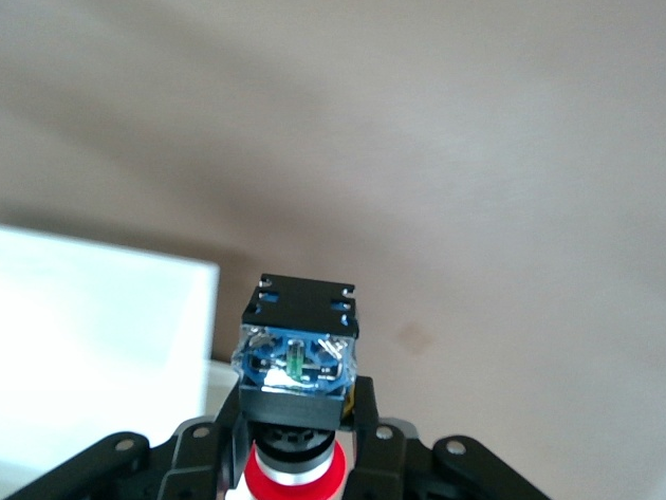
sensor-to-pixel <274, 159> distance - 37 centimeters
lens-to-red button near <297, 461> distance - 14 centimeters
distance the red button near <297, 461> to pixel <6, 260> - 27 centimeters
